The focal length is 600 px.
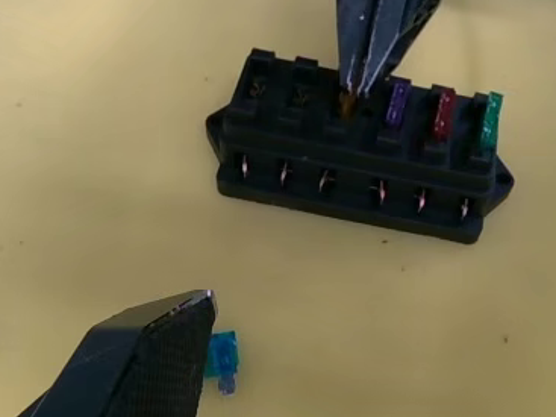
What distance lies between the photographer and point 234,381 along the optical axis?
174 millimetres

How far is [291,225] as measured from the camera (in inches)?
8.78

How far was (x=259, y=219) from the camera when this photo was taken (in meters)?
0.23

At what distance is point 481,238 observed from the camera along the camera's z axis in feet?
0.70

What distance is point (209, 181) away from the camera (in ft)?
0.78

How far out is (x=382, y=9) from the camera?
179 mm

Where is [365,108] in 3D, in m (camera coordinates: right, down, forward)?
(0.030, -0.034, 0.206)

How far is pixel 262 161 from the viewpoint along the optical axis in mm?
213

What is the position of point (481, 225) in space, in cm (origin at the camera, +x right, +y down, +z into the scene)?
(7.2, 0.6, 20.6)

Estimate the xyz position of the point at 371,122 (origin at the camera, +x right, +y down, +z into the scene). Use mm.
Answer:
(32, -29, 204)

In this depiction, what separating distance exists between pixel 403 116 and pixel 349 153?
0.02 meters

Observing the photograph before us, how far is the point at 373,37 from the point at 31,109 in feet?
0.47

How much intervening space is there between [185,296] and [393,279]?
4.64 inches

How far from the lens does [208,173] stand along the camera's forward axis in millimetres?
239

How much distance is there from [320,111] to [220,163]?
0.142 feet

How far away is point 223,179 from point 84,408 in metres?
0.15

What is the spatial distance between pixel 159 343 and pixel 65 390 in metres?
0.01

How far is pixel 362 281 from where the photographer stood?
20.6 cm
